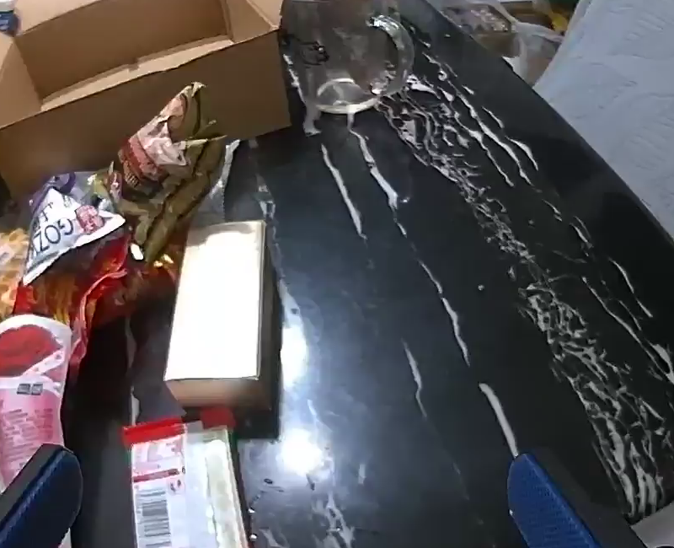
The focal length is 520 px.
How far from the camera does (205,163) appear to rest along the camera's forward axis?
271 millimetres

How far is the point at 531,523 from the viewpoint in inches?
3.77

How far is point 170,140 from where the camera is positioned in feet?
0.879

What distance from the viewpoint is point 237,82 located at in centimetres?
36.3

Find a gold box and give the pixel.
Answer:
[221,310]

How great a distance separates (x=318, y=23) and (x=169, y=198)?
0.586 feet

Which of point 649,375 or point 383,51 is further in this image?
point 383,51

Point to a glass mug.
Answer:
(349, 40)

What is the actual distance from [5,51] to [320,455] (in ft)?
1.588

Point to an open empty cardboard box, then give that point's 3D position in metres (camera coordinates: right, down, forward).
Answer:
[130,56], at (-0.232, -0.252, 0.524)

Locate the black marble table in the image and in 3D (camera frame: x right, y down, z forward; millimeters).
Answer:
(474,269), at (83, -3, 305)

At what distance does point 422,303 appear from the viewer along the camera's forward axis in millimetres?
290

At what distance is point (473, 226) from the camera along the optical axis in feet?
1.077

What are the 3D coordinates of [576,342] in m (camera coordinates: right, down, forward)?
(0.134, 0.037, 0.267)

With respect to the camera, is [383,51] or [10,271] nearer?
[10,271]

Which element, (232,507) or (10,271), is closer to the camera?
(232,507)

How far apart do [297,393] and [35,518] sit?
0.607 feet

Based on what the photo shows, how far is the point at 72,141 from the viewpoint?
0.337 meters

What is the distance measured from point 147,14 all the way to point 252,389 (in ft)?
1.535

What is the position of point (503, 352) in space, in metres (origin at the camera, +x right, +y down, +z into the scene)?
(0.090, 0.041, 0.267)

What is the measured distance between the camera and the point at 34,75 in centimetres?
48.3
